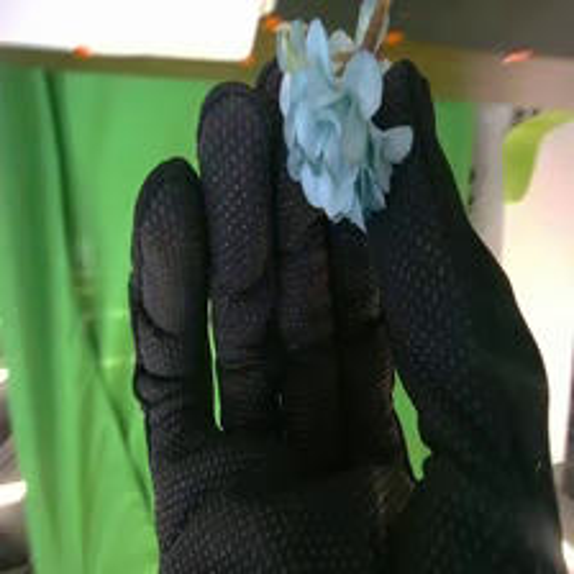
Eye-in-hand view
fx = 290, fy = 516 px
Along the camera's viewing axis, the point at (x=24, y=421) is 108 cm out.
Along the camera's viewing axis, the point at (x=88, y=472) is 117 cm out.
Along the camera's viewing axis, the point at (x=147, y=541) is 125 cm out.
